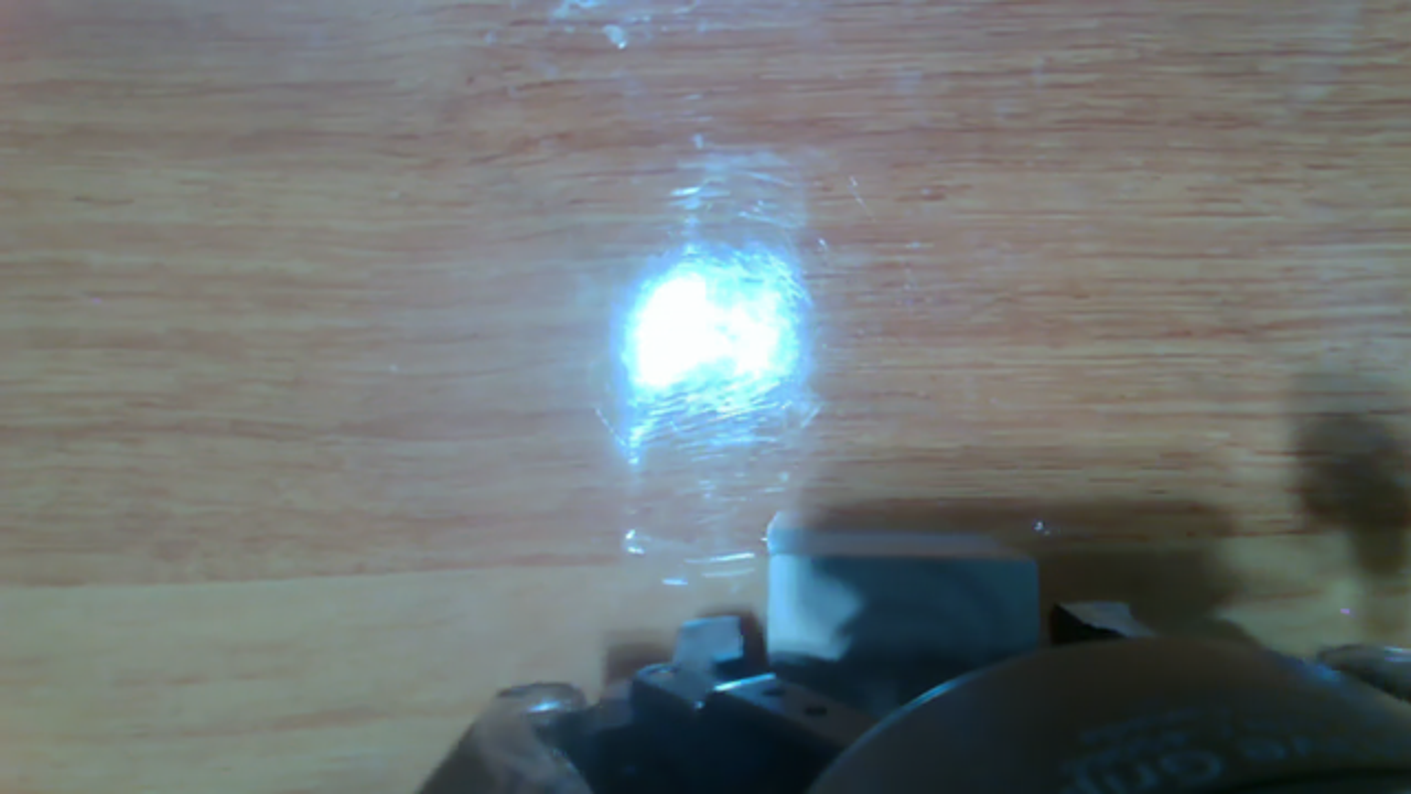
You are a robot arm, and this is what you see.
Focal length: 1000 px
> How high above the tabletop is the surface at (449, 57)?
approximately 0.0 cm
